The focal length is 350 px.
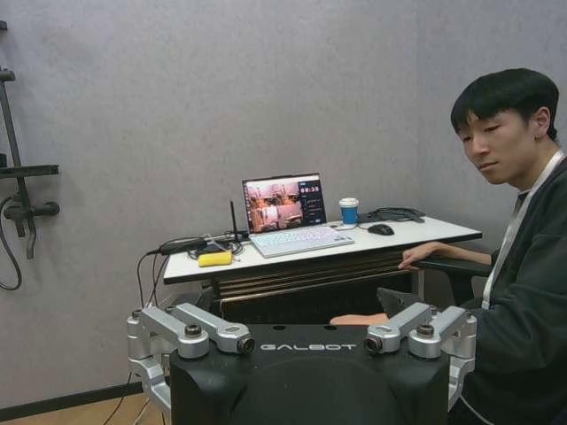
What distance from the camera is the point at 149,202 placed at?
1.543 m

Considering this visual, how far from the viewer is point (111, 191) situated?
1.502 metres

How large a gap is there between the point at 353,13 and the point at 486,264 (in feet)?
4.150

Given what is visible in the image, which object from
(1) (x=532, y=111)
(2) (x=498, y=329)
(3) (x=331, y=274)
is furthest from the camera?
(3) (x=331, y=274)

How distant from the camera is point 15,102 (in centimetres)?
137.2

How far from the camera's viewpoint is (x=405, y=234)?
4.533 ft

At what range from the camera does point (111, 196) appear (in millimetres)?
1504

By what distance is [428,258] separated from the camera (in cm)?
111.0

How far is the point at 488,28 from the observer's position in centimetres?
128.3

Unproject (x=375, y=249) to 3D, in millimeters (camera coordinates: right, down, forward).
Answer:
(341, 123, 1238)

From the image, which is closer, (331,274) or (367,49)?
(331,274)

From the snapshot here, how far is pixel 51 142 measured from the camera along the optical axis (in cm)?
142.2

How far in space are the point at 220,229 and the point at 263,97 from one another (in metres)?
0.641

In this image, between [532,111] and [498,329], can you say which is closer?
[498,329]

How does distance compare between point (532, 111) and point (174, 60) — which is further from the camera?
point (174, 60)

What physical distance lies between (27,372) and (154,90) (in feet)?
4.538

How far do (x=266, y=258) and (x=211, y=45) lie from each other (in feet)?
3.159

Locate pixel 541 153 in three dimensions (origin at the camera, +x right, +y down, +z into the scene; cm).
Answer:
(56.9, -13.3, 74.5)

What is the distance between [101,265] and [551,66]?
184.6 cm

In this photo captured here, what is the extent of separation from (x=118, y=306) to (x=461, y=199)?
1624mm

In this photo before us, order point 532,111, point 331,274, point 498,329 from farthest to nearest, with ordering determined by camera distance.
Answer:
point 331,274 > point 532,111 > point 498,329

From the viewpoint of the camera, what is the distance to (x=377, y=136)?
5.654 feet

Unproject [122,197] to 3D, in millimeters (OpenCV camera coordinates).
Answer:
(-690, -75, 1516)
